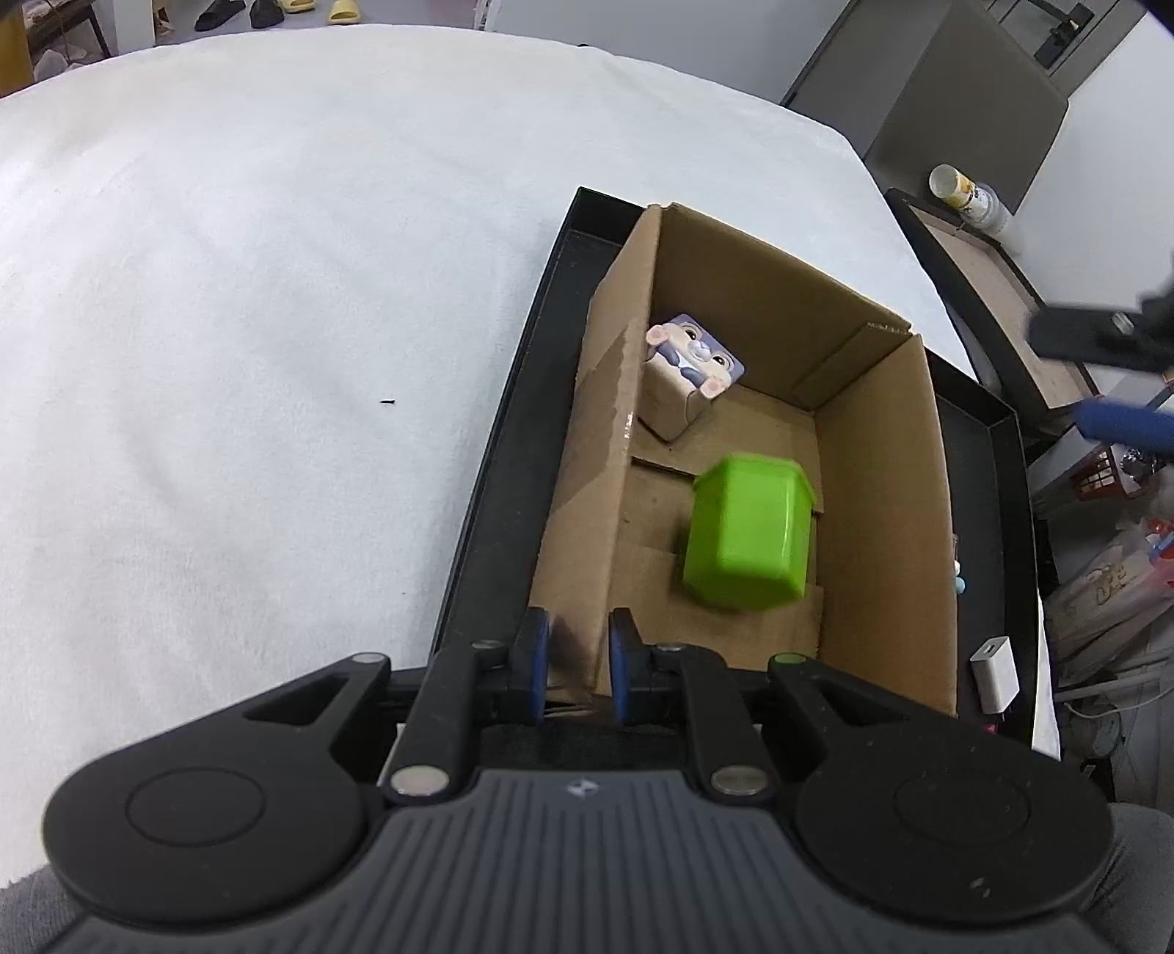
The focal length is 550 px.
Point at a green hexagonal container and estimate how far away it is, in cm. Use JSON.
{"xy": [748, 539], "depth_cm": 20.1}
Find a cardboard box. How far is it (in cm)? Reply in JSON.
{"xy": [880, 528], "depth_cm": 23.4}
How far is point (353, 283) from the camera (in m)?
0.26
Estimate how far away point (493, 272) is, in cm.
29.2
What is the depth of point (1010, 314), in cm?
60.3
